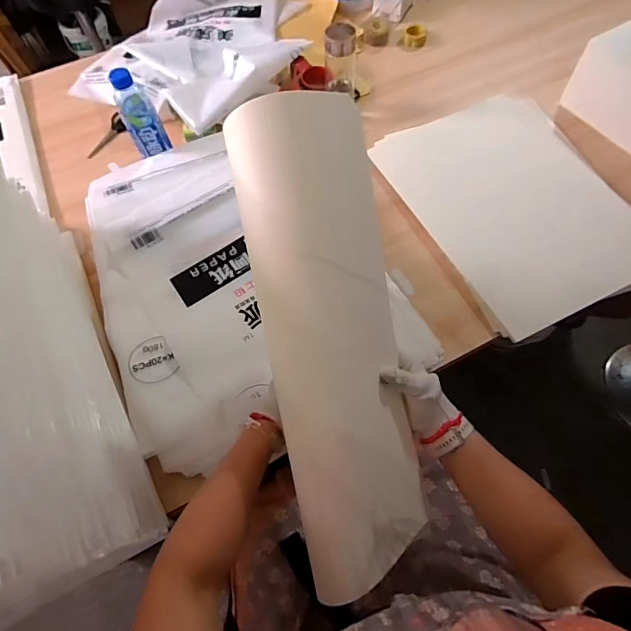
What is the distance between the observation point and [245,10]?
108.9cm

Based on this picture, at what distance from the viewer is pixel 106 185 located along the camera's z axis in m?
0.825

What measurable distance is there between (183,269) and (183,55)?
0.589 m

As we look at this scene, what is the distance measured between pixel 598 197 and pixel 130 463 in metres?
0.924

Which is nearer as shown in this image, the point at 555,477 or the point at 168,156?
the point at 168,156

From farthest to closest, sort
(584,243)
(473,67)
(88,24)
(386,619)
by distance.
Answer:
(88,24), (473,67), (584,243), (386,619)

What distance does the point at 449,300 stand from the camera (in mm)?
748

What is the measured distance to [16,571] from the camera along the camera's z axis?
237 mm

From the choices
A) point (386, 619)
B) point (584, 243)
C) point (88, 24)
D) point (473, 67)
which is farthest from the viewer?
point (88, 24)

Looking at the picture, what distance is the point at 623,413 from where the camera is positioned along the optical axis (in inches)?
53.60

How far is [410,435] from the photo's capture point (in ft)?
1.661

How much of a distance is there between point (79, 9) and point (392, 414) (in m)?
2.215

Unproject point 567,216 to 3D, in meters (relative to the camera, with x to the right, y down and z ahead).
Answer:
(0.510, -0.200, 0.819)

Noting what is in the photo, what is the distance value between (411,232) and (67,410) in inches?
25.32

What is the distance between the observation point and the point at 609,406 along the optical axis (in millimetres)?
1405

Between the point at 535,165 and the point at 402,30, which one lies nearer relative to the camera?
the point at 535,165

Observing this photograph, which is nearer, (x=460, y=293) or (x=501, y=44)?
(x=460, y=293)

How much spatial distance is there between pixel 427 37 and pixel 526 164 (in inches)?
18.74

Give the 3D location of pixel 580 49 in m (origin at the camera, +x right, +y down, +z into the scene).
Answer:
(0.568, -0.570, 0.866)

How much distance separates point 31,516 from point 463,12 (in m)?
1.390

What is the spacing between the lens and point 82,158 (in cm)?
93.8

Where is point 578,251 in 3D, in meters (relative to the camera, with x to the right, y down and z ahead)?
(0.528, -0.129, 0.812)

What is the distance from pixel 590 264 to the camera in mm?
805
